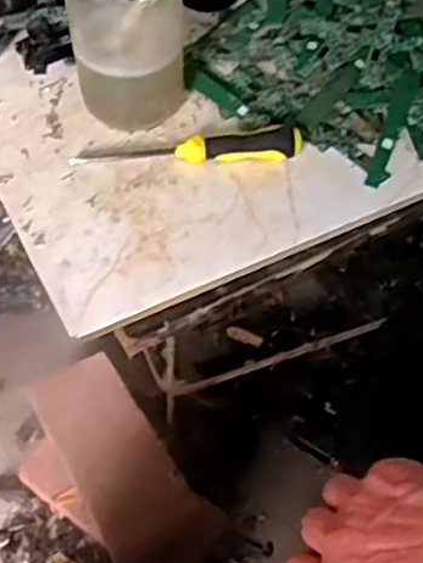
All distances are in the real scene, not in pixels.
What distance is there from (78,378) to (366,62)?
44.0cm

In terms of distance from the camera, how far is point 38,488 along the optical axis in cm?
80.4

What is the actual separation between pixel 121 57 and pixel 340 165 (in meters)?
0.165

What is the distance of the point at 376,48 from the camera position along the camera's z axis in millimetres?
553

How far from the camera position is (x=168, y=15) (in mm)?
490

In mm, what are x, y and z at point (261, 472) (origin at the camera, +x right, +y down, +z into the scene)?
(57, 217, 847)

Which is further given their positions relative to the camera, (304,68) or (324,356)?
(324,356)

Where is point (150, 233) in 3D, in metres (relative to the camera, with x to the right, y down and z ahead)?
(-0.040, -0.031, 0.494)

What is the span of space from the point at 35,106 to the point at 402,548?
1.297 feet

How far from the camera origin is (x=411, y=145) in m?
0.541

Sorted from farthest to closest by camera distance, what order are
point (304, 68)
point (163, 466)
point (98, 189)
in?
point (163, 466) > point (304, 68) > point (98, 189)

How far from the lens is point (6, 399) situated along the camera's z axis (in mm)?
893

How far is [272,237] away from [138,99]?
130 mm

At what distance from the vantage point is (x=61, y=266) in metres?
0.473

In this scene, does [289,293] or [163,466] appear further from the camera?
[289,293]

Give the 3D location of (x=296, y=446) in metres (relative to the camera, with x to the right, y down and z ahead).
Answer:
(0.098, 0.191, 0.863)

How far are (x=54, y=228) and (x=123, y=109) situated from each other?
9.9 cm

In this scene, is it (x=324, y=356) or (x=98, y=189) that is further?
(x=324, y=356)

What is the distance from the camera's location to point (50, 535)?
796 millimetres

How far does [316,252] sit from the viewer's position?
505mm

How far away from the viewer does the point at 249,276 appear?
49.4 cm

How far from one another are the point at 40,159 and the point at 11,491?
1.484ft

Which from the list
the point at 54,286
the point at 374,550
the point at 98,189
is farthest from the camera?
the point at 98,189
